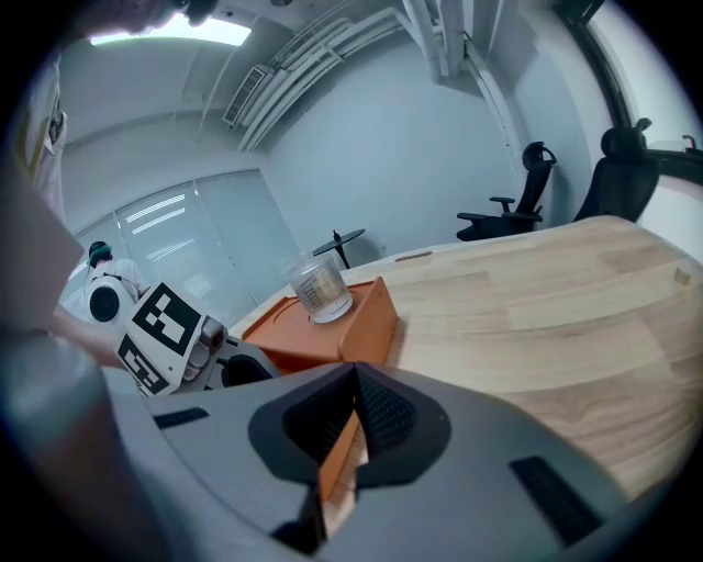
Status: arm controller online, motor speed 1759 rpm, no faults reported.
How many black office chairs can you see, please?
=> There are two black office chairs.
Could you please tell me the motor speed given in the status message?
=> 1759 rpm
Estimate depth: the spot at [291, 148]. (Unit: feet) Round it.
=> 7 feet.
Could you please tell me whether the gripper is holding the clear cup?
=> No, the clear cup is resting on top of the orange box.
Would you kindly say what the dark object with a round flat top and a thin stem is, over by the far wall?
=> It looks like a small round table.
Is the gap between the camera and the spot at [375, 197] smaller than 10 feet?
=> Yes.
